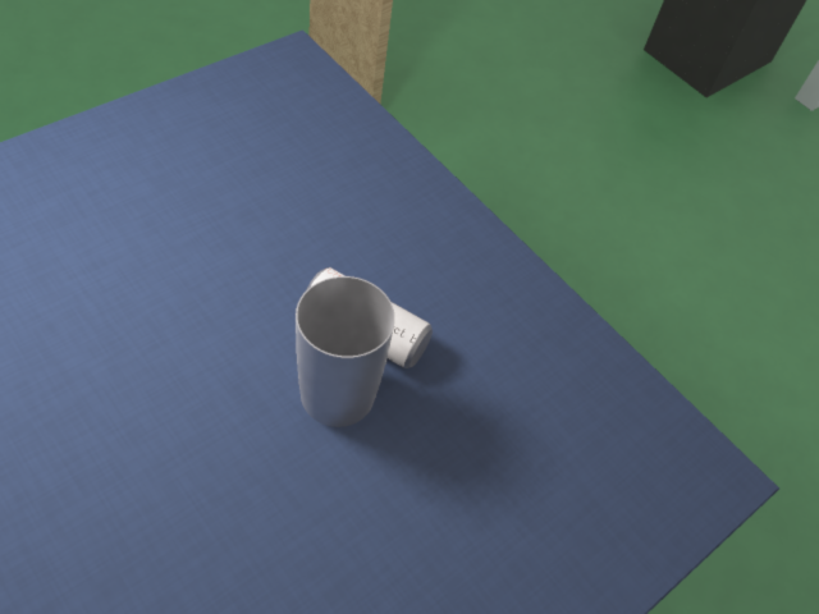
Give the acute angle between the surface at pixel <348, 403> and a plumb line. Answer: 3 degrees.
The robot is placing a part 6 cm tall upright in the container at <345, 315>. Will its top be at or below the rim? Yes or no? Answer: Yes.
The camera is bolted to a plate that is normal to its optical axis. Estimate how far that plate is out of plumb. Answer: 54 degrees.
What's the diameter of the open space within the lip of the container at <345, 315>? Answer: 9 cm.
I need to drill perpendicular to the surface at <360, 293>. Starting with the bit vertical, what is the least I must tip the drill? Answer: 89 degrees.
